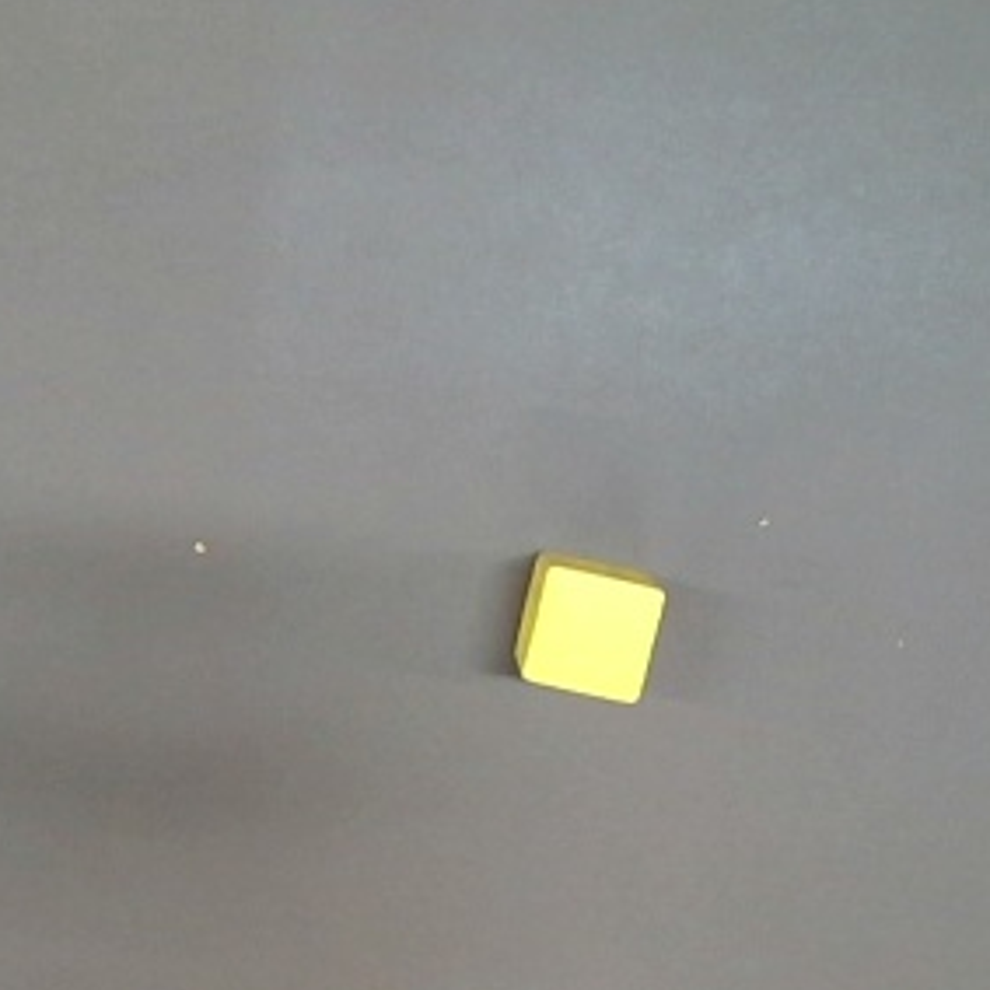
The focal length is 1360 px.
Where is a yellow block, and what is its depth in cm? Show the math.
Location: (589, 613)
Opposite edges: (526, 612), (652, 644)
Size in pixels = √((652 - 526)² + (644 - 612)²) = 130 px
Real size ≈ 5.3 cm
Distance = focal length · real size / size in pixels = 1360 · 5.3 / 130 = 55.4 cm
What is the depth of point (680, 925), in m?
0.629
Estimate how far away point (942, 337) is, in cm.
56.7
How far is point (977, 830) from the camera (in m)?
0.611
